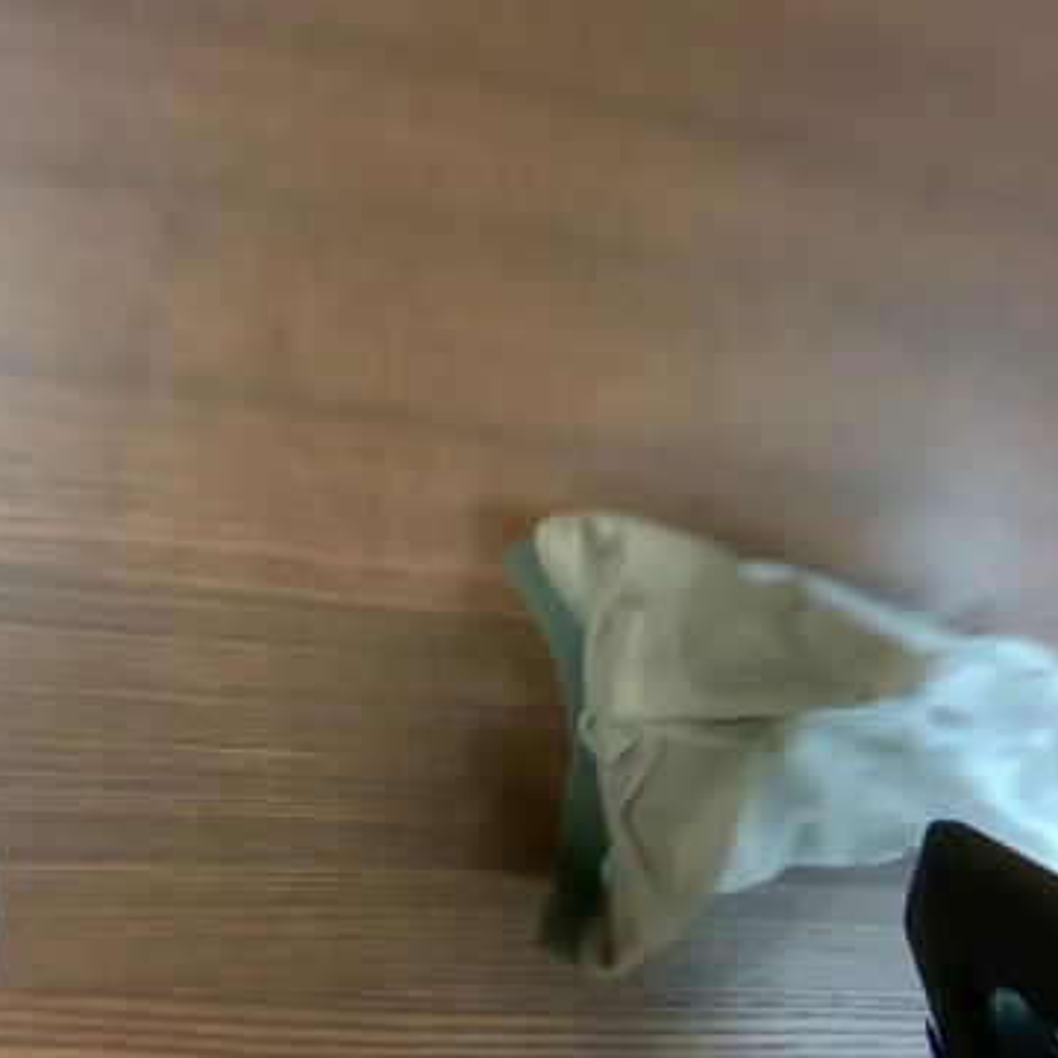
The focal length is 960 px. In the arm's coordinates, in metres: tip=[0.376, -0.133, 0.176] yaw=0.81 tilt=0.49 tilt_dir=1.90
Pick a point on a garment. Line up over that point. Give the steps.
Garment: at (797, 724)
Spot straight below the gripper: (300, 629)
Offset right in the image ≈ 0.162 m
Offset up in the image ≈ -0.035 m
Image right, in the arm's axes = (cos(yaw), sin(yaw)) = (cos(0.81), sin(0.81)) = (0.689, 0.724)
Image up, in the arm's axes = (-sin(yaw), cos(yaw)) = (-0.724, 0.689)
Move = offset right × image right + offset up × image up = 0.162 × (0.689, 0.724) + (-0.035) × (-0.724, 0.689) = (0.137, 0.093) m
Target = tip + move = (0.376, -0.133) + (0.137, 0.093) = (0.513, -0.040) m
Distance to move = √(0.137² + 0.093²) = 0.166 m
Lined up already (within 0.02 m)? 0.166 ≥ 0.02, so no
